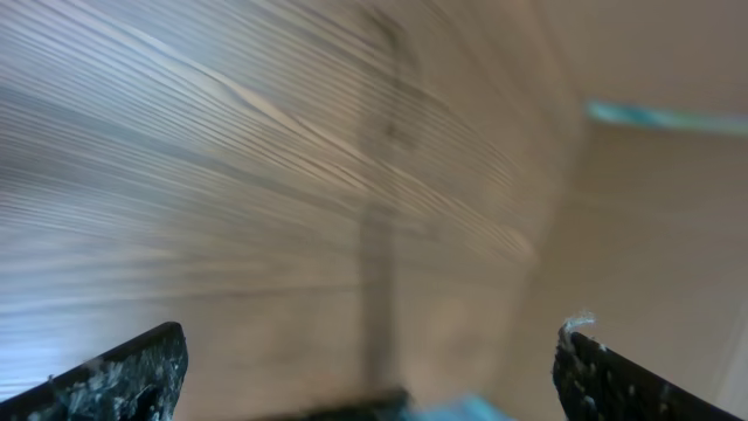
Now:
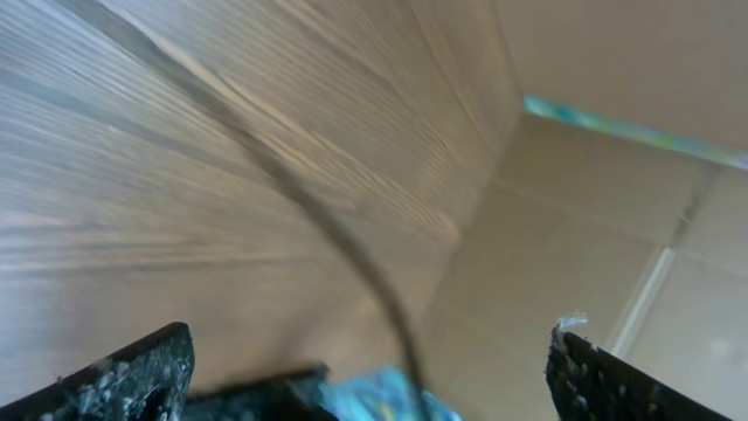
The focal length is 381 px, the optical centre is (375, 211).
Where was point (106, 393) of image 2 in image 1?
on the gripper
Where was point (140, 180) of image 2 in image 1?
[232, 214]
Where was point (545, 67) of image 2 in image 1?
[607, 70]
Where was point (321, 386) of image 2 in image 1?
[404, 413]
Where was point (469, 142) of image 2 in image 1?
[533, 156]
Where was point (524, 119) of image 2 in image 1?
[592, 127]
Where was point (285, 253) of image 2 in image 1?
[360, 277]
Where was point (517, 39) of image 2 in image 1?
[573, 47]
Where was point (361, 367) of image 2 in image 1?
[443, 396]
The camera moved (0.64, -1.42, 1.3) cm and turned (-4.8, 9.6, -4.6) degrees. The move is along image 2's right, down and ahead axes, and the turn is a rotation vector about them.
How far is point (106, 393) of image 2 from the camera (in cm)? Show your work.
Same point in image 1: it moves with the camera, so can't triangulate
Depth ≈ 6.5 cm
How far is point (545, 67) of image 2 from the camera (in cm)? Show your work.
Same point in image 1: (607, 70)
Lens distortion: small
With the camera's turn undone = (607, 70) rotated by (4.8, -9.6, 4.6) degrees = (543, 62)
Parallax in y = 62 − 67 = -5 px, too small to triangulate
Depth ≈ 81.7 cm
